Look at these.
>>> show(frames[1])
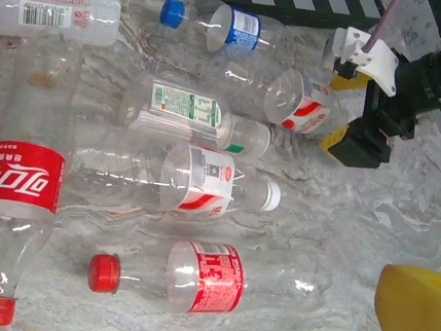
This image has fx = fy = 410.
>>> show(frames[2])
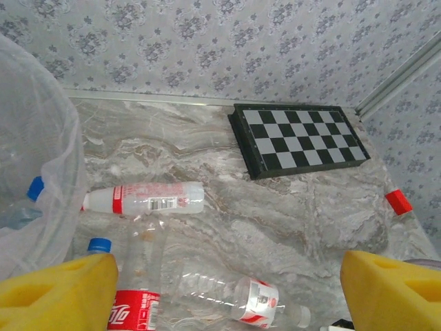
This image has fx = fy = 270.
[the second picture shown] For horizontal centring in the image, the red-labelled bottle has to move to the right.
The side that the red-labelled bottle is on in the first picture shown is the left.
